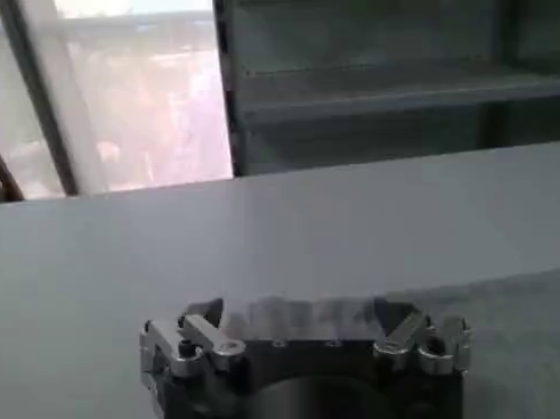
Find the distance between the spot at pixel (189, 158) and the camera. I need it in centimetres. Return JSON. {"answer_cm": 154}
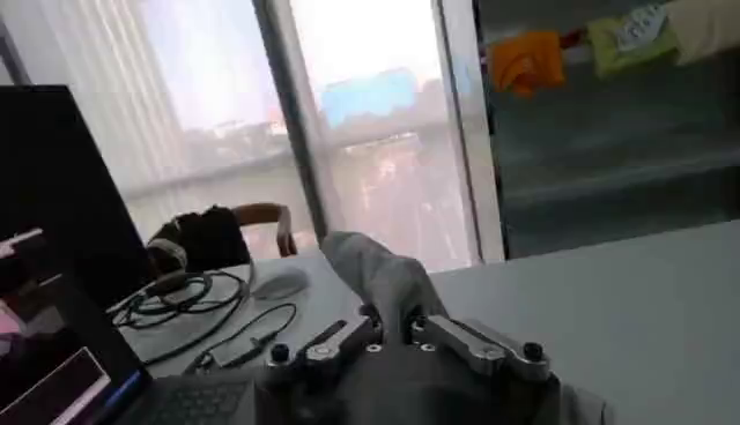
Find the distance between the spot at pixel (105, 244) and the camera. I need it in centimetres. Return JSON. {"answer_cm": 61}
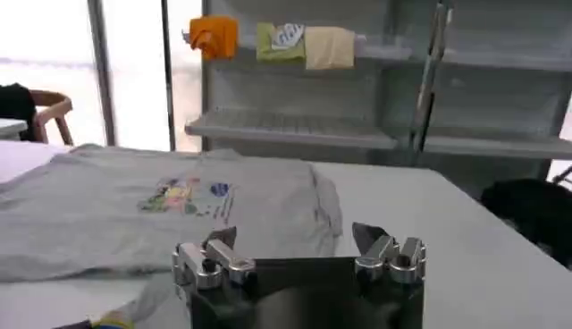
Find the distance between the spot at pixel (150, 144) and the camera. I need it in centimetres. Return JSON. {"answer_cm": 192}
